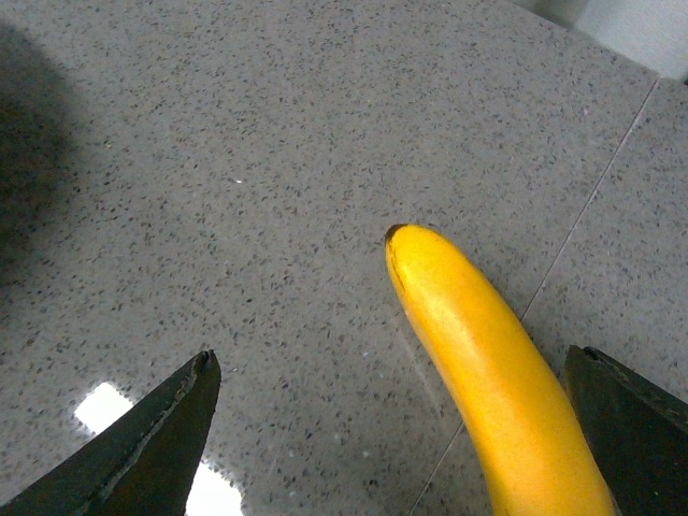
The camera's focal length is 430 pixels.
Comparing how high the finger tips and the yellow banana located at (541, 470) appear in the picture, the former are higher.
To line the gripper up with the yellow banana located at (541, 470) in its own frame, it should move 5.7 centimeters to the right and 6.0 centimeters down.
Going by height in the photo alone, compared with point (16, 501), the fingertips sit higher.
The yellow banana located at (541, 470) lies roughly 8.4 centimeters from the fingertips.
